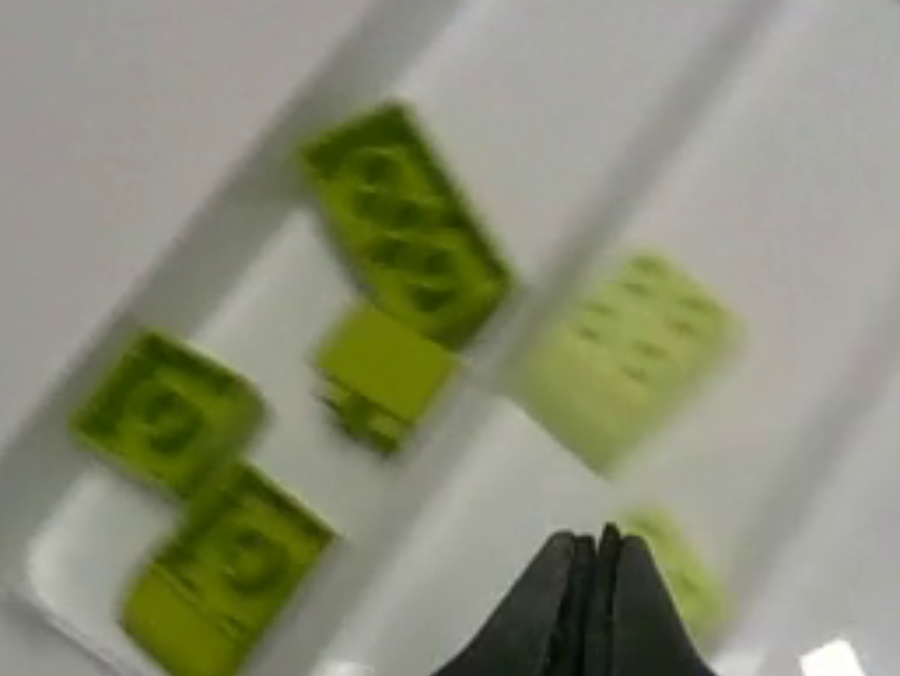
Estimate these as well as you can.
Operator: Suppose the image were accidentally flipped top-to-bottom. On which side of centre would the lime brick at [635, 345] then be, right or left?
Robot: Right.
Operator: Would the lime green lego at [246, 544] get closer to the centre if the camera's view shifted right?
Robot: No.
Operator: If this picture were rotated 90 degrees clockwise, which of the lime brick at [635, 345] or the lime green lego at [246, 544] would be further left?
Robot: The lime green lego.
Operator: Which side of the frame should the arm head for if it wants to touch the lime brick at [635, 345]: left or right?
Robot: Right.
